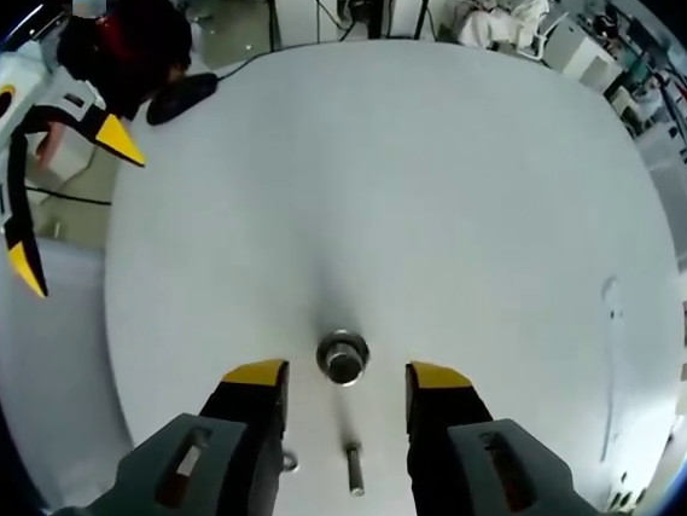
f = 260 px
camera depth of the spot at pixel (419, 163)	22.5 cm
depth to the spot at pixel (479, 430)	5.1 cm
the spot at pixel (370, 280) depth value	19.6 cm
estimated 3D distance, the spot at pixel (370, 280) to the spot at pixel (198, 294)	14.3 cm
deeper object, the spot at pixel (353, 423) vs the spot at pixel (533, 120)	The spot at pixel (533, 120)
